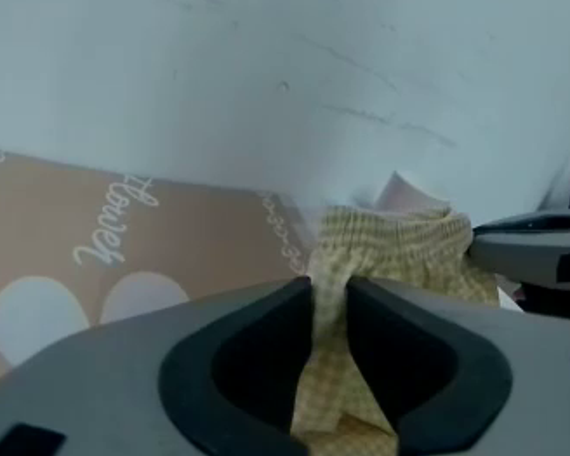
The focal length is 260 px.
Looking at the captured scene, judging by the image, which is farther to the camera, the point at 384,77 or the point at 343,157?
the point at 343,157

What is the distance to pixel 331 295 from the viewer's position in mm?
112

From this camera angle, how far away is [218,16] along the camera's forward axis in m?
0.19

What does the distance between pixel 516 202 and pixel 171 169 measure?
996mm

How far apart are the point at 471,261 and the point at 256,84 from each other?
0.838ft

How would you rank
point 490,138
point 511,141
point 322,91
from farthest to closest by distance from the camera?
point 511,141 → point 490,138 → point 322,91

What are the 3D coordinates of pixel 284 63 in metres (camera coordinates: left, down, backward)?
(0.005, -0.172, -0.241)

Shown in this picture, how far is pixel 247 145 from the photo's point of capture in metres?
0.29

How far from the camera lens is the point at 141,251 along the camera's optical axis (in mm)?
210

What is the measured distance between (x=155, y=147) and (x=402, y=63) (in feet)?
1.06

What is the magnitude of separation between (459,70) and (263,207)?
0.37 metres

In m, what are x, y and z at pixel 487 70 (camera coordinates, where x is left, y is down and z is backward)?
(-0.354, -0.257, -0.316)

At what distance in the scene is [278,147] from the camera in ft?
1.01

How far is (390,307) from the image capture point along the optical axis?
0.08 metres

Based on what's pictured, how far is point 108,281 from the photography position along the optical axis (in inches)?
7.11

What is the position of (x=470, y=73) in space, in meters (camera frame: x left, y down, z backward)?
(-0.304, -0.239, -0.311)

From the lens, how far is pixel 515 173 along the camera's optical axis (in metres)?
0.57

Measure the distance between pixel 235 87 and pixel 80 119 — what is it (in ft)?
0.54

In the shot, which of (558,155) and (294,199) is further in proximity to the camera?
(558,155)

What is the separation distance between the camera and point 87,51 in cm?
18.2

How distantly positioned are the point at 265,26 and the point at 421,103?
0.843 feet

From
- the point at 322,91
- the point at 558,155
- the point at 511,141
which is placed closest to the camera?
the point at 322,91

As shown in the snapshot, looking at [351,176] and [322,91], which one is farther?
[351,176]
